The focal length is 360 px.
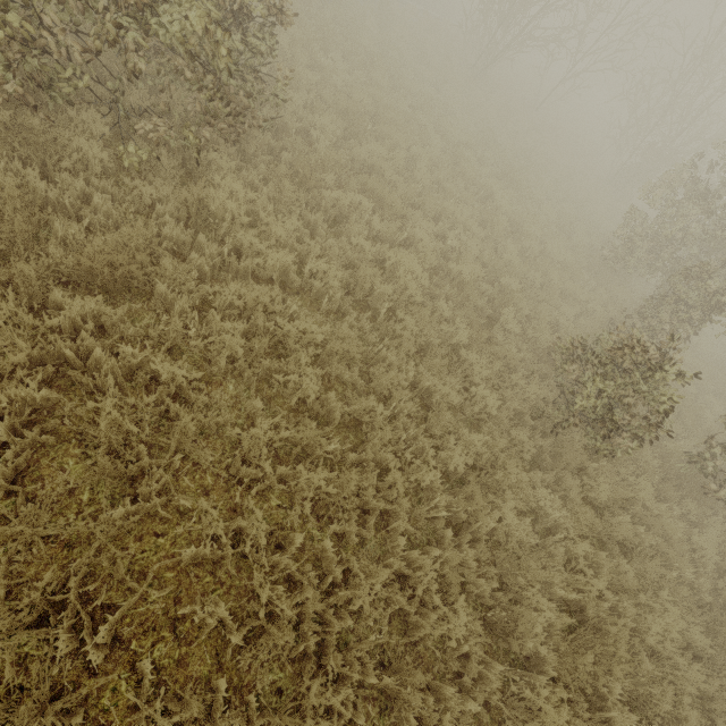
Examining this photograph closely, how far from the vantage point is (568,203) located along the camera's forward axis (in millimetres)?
13695

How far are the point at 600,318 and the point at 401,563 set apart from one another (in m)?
8.59

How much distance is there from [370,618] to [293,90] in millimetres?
9321

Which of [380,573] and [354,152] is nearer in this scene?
[380,573]

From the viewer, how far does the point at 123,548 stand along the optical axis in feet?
10.0

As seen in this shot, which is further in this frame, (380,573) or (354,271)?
(354,271)

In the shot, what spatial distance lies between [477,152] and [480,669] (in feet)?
45.0

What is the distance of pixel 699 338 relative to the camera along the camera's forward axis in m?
13.0

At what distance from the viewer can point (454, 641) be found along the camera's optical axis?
347 cm

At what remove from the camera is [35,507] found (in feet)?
8.46

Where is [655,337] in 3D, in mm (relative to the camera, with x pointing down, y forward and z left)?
(-656, 9328, -7506)

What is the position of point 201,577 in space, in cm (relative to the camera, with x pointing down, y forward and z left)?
(190, 320, 143)

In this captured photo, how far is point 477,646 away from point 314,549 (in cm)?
191

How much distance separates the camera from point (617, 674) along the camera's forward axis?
410cm

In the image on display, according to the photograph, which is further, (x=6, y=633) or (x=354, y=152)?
(x=354, y=152)

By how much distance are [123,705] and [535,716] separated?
3797mm

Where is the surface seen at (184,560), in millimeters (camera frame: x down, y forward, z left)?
(1657, 3039, 1496)

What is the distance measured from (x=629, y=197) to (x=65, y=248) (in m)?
26.1

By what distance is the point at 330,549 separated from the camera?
363 cm

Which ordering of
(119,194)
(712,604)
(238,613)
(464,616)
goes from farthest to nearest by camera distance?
(712,604) → (119,194) → (464,616) → (238,613)

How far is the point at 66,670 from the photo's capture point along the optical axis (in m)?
2.46

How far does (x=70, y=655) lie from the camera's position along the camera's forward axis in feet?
8.59

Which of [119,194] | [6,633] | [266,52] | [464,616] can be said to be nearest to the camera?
[6,633]
